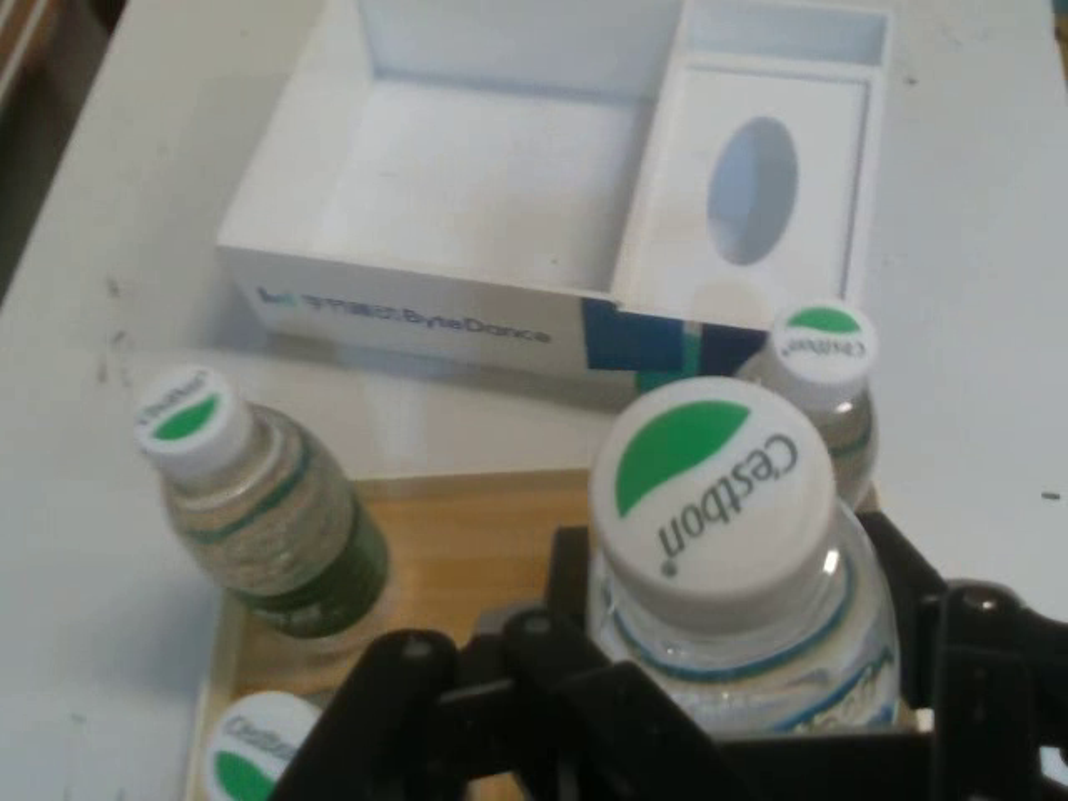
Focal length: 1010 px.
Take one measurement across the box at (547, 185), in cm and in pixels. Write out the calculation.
Actual span ~ 30.0 cm
Opposite edges: (244, 179), (871, 193)
Span in the image = sqrt((871 - 244)**2 + (193 - 179)**2) = 627 px
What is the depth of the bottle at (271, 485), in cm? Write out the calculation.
Actual span ~ 5.8 cm
Opposite edges: (197, 560), (316, 441)
Span in the image = sqrt((316 - 197)**2 + (560 - 441)**2) = 168 px
Distance from the camera = focal length * actual span / span in the image = 1010 * 5.8 / 168 = 34.9 cm
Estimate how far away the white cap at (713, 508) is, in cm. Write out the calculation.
Actual span ~ 3.7 cm
Opposite edges: (713, 379), (713, 633)
Span in the image = 633 - 379 = 254 px
Distance from the camera = focal length * actual span / span in the image = 1010 * 3.7 / 254 = 14.7 cm
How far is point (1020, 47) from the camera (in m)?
0.595
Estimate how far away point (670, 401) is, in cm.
14.8
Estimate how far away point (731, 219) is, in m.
0.475
